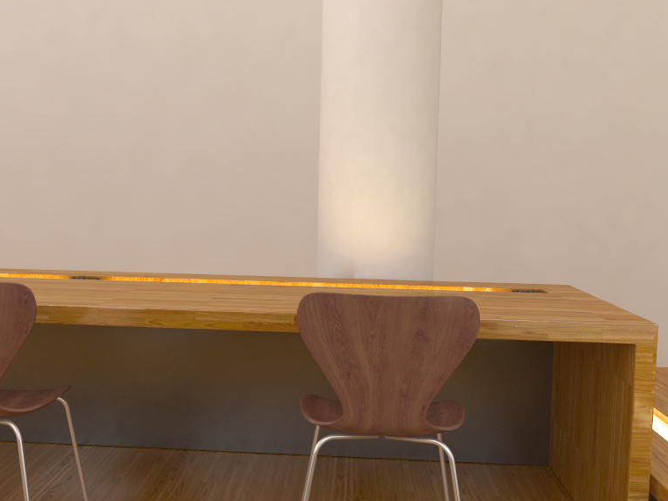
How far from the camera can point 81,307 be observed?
1.91 meters

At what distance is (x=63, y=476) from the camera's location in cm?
239

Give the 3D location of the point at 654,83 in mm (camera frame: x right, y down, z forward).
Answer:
(1732, -902, 4313)

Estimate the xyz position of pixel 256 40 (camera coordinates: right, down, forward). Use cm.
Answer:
(-44, -117, 434)

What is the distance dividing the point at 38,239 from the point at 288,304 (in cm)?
292

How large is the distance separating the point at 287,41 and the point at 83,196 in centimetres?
147

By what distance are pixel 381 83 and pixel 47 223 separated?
2.61 m

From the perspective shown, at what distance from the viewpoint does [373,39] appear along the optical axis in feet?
8.57

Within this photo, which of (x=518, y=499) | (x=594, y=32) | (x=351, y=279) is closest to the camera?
(x=518, y=499)

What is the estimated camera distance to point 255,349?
104 inches

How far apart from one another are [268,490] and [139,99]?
2.73m

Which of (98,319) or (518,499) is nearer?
(98,319)

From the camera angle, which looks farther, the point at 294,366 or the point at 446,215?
the point at 446,215

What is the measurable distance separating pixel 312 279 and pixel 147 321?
802 mm

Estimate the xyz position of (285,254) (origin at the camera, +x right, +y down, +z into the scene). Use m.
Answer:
(-0.28, 0.02, 4.43)

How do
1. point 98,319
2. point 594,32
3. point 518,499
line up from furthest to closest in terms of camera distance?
point 594,32 → point 518,499 → point 98,319

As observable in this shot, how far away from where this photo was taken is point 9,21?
4.36 m

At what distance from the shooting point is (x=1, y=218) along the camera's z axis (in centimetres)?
445

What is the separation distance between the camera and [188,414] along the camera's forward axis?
2.67 m

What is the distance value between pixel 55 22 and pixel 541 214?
2947 mm

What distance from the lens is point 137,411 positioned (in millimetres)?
2671

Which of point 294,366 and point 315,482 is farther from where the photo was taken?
point 294,366

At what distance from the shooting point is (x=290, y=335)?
2636 millimetres
